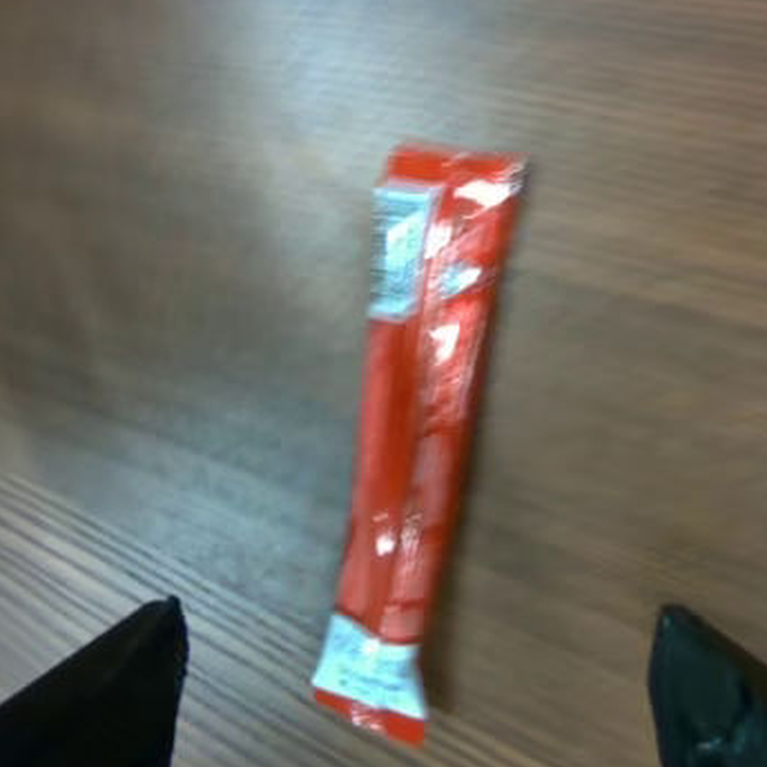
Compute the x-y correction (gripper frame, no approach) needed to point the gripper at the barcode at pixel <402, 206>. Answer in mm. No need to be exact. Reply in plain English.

Go 4 millimeters left and 34 millimeters up.

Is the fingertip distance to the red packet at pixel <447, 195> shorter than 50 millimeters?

No

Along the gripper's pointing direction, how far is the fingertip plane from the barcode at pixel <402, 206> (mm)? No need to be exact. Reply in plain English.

I'd say 110 millimeters.

